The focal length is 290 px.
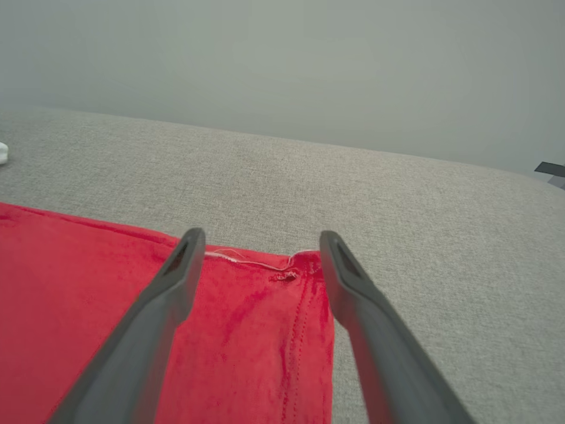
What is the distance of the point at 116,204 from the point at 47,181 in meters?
0.07

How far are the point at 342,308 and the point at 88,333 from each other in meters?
0.13

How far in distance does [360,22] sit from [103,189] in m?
0.37

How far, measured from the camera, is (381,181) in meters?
0.28

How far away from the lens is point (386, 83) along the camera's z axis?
42.9 cm

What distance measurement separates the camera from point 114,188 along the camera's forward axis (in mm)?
214

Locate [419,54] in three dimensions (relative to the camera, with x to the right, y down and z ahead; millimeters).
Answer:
(182, -209, 400)

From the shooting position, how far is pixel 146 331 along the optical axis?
0.211ft

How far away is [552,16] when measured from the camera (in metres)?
0.36

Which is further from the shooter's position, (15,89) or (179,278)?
(15,89)

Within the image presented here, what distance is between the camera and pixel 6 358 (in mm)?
121

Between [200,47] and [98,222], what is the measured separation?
1.075 feet

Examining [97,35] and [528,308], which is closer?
[528,308]

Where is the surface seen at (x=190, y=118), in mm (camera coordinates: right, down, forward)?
(-158, -162, 484)

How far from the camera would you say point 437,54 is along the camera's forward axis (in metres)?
0.40

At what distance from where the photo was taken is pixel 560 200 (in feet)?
1.03

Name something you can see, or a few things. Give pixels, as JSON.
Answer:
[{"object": "loose white thread", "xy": [246, 259]}]

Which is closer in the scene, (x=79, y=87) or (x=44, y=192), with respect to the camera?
(x=44, y=192)
